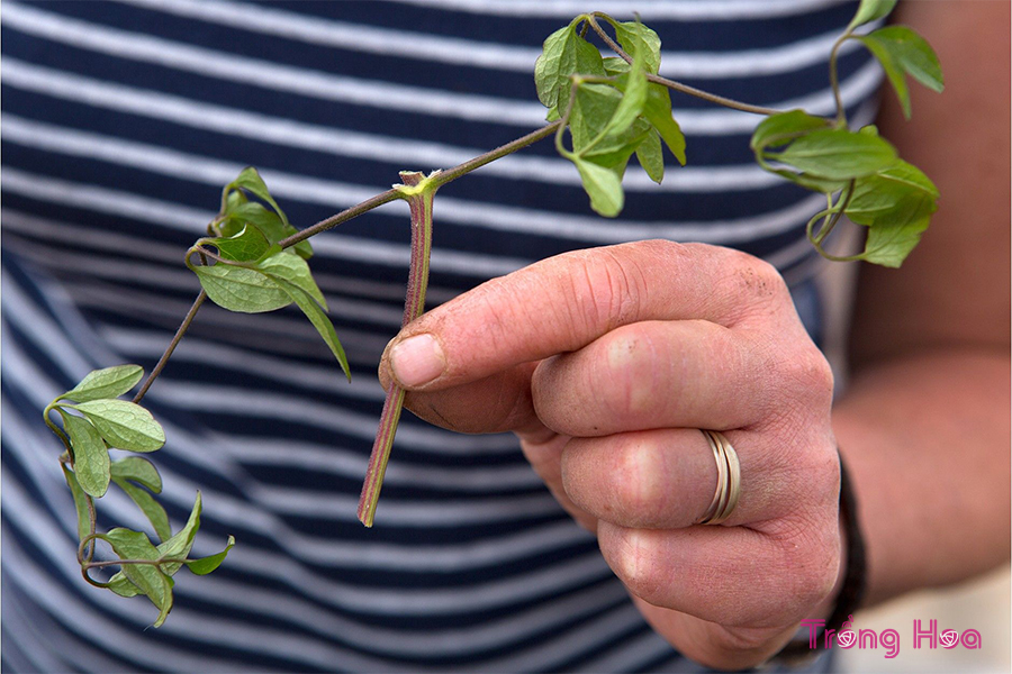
camera to point (500, 221) distance pls
Measure in centimeters. -> Maybe 34.6 centimeters.
how far apart the stem located at (408, 317) and the gold ring located at (723, 479)
Measure in centimeters. -> Roughly 7.2 centimeters in a straight line.
What's the distance to the stem located at (408, 317) from the camera position, in centimeters? -> The camera is 22.9 centimeters from the stem located at (408, 317).
Along the viewing direction, how far away is the gold ring located at (723, 479), in centimeters? -> Somewhere near 23.9 centimeters.
Which is closest to the camera between point (301, 18) and point (742, 535)? -> Point (742, 535), by the look of it.
Find the depth of point (249, 271). Measure in centimeters. -> Maybe 20.5 centimeters.
